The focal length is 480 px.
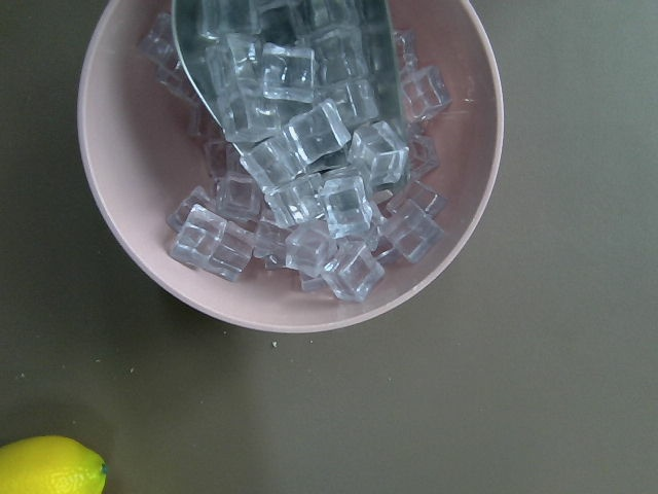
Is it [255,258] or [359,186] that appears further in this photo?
[255,258]

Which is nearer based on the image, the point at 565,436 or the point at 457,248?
the point at 457,248

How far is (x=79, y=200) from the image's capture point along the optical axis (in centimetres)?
31.7

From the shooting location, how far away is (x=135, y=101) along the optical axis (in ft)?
0.824

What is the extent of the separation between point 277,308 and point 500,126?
145 millimetres

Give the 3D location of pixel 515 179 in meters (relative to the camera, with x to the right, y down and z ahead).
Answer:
(0.128, -0.046, 0.329)

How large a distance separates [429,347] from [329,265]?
0.126 metres

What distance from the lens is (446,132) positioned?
0.276 metres

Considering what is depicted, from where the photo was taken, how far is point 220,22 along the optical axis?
0.743 feet

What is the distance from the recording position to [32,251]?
31.8 centimetres

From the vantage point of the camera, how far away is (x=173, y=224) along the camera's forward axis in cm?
26.7

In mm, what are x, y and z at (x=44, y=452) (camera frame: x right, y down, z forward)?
(-176, 128, 292)

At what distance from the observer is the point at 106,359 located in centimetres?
32.5

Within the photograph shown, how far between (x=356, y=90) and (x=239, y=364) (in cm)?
20.1

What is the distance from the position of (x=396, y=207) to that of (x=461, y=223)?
1.49 inches

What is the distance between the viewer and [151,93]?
0.863ft

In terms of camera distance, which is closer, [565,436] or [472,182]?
[472,182]
